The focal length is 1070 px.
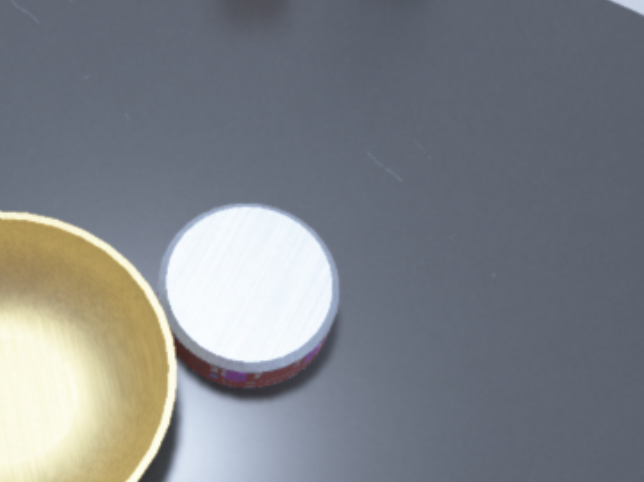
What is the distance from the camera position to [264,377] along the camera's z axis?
50.1 centimetres

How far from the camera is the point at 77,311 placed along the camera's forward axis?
513 mm

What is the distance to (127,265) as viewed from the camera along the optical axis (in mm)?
488

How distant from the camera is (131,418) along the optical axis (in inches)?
19.32

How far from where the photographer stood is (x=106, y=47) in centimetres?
58.3

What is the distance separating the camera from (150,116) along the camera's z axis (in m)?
0.571

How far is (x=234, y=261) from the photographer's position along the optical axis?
50.7 cm

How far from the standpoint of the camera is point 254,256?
509 mm
